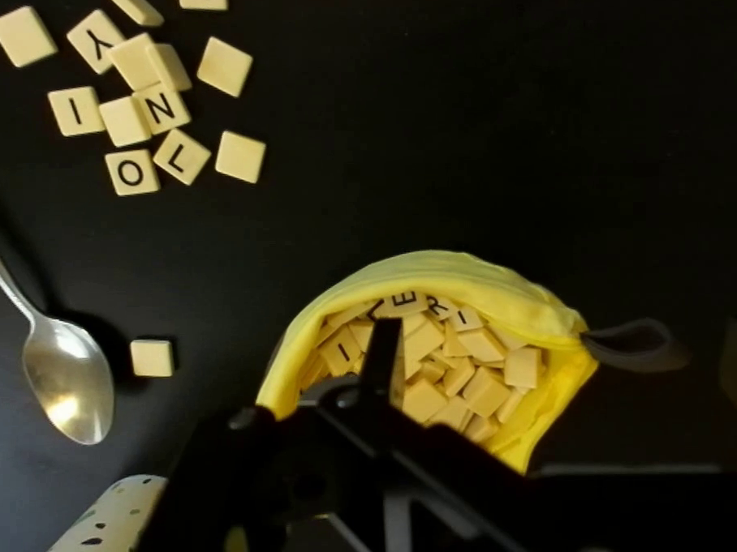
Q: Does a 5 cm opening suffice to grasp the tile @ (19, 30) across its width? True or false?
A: True
